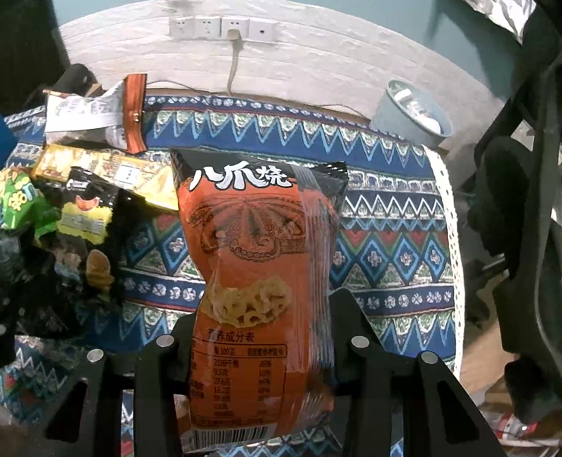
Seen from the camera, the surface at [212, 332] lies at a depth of 6.8 centimeters.
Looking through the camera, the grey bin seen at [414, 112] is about 53.8 centimeters away.
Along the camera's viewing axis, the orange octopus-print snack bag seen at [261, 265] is 7.6 centimeters out.
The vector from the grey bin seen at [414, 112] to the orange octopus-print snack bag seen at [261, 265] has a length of 68.5 centimeters.
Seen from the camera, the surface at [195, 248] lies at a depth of 8.1 centimeters.
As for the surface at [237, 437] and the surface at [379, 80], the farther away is the surface at [379, 80].
